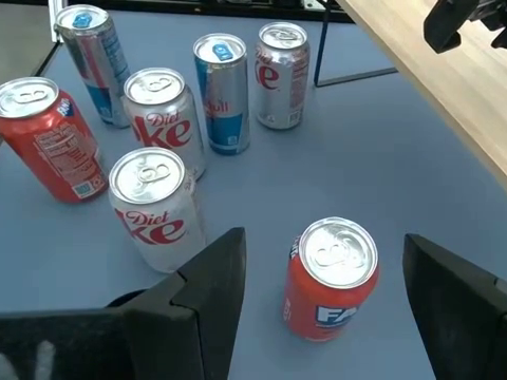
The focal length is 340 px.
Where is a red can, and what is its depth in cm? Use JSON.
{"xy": [37, 120], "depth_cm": 29.0}
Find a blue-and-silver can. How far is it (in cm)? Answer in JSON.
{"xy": [219, 46], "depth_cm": 34.8}
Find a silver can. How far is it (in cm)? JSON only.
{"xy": [85, 24], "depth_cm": 35.4}
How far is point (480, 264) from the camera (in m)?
0.374
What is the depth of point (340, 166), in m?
0.445
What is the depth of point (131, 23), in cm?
61.1
